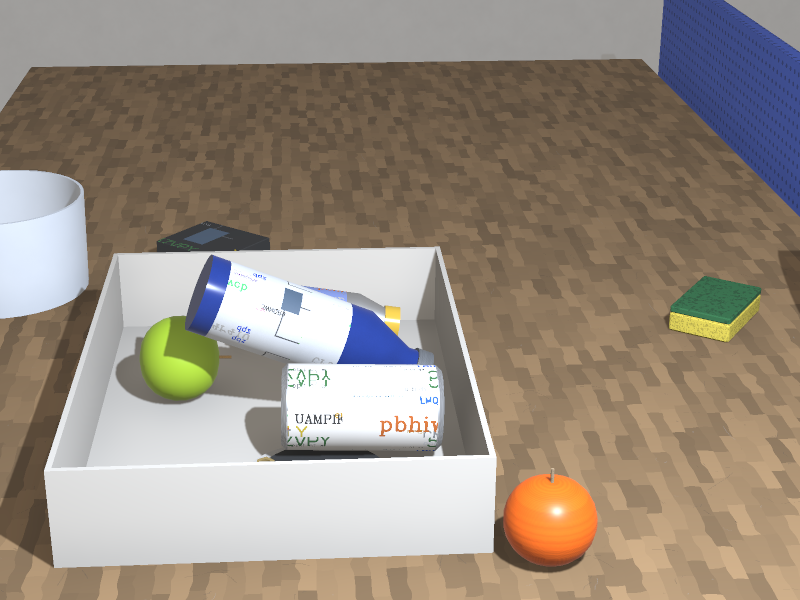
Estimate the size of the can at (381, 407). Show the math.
Physical span ≈ 12.1 cm
Edge pixels: (281, 406), (443, 408)
Span in pixels = sqrt((443 - 281)^2 + (408 - 406)^2) = 162 px
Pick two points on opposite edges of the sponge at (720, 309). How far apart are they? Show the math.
Physical span ≈ 7.5 cm
Edge pixels: (677, 301), (752, 316)
Span in pixels = sqrt((752 - 677)^2 + (316 - 301)^2) = 76 px
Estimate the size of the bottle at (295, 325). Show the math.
Physical span ≈ 18.0 cm
Edge pixels: (194, 290), (408, 364)
Span in pixels = sqrt((408 - 194)^2 + (364 - 290)^2) = 226 px
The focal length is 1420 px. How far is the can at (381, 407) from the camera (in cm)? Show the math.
Depth = focal length * physical span / span in pixels = 1420 * 12.1 / 162 = 106.1 cm
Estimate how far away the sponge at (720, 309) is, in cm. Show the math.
Depth = focal length * physical span / span in pixels = 1420 * 7.5 / 76 = 140.1 cm
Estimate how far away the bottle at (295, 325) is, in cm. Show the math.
Depth = focal length * physical span / span in pixels = 1420 * 18.0 / 226 = 113.1 cm
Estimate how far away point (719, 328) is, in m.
1.30
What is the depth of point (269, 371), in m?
1.24
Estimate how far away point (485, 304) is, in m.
1.39
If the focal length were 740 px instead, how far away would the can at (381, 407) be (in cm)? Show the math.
Depth = focal length * physical span / span in pixels = 740 * 12.1 / 162 = 55.3 cm
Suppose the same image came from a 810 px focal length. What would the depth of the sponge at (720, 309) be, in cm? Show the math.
Depth = focal length * physical span / span in pixels = 810 * 7.5 / 76 = 79.9 cm
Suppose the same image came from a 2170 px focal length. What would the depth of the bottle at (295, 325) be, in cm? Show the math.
Depth = focal length * physical span / span in pixels = 2170 * 18.0 / 226 = 172.8 cm
